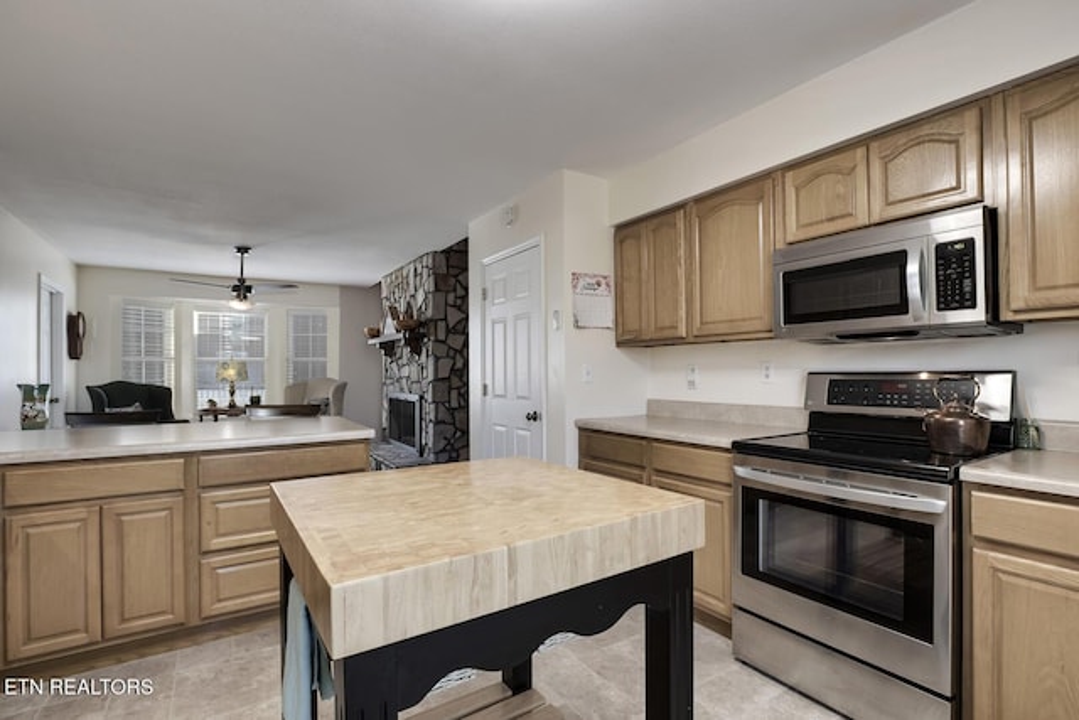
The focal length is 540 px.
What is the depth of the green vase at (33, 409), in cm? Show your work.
Endpoints: (32, 383), (32, 429)
Actual size: about 31.7 cm
Size in pixels = 429 - 383 = 46 px
Depth = focal length * actual size / size in pixels = 540 * 31.7 / 46 = 372.1 cm
